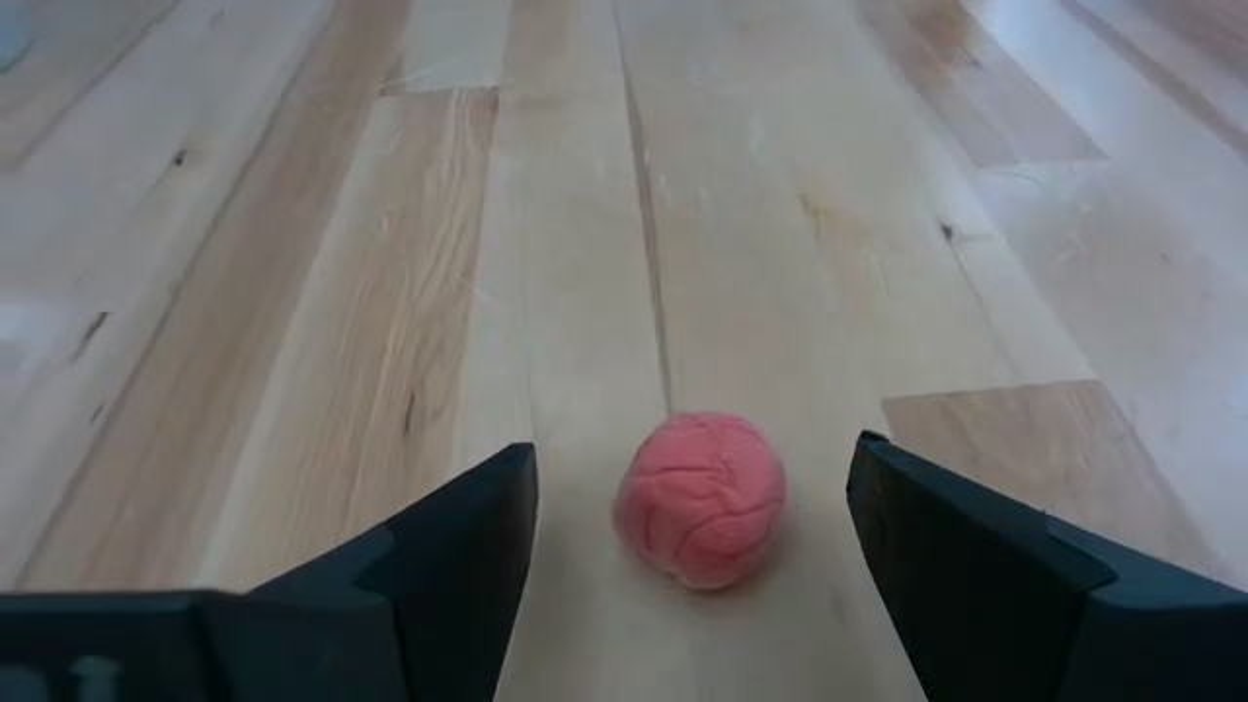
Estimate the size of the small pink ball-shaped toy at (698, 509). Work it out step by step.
Physical size ~ 2.9 cm
Endpoints: (668, 574), (741, 417)
Size in the image = sqrt((741 - 668)**2 + (574 - 417)**2) = 173 px
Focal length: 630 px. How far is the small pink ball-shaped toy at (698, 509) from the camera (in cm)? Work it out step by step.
Depth = focal length * physical size / size in the image = 630 * 2.9 / 173 = 10.6 cm
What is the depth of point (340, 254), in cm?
16.9
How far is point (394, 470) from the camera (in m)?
0.126
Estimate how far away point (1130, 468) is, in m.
0.117
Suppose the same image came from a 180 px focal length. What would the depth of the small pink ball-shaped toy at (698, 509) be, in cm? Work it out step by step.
Depth = focal length * physical size / size in the image = 180 * 2.9 / 173 = 3.0 cm
